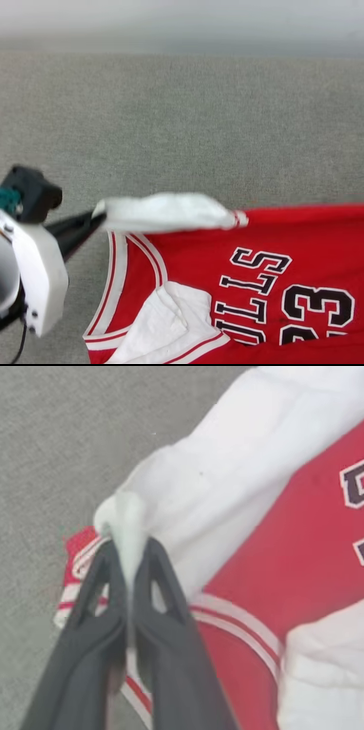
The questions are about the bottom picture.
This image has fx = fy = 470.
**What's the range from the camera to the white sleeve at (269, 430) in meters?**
0.152

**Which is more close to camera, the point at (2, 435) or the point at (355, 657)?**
point at (355, 657)

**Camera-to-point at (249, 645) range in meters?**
0.237

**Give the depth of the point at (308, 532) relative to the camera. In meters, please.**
0.262

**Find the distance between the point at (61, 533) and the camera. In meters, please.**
0.255

